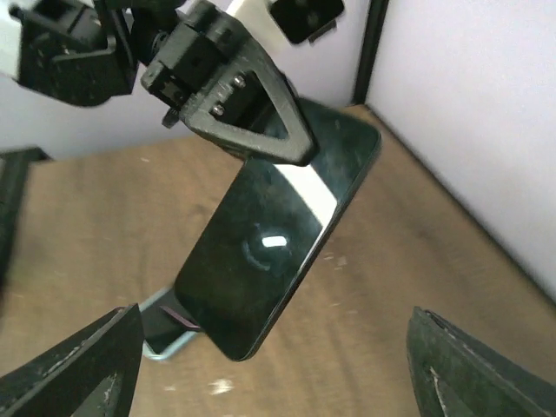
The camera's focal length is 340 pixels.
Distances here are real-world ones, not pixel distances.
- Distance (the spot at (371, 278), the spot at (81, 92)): 41.5 centimeters
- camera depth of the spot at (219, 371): 39.9 centimeters
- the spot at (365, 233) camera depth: 54.5 centimeters
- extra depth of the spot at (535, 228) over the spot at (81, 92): 22.9 centimeters
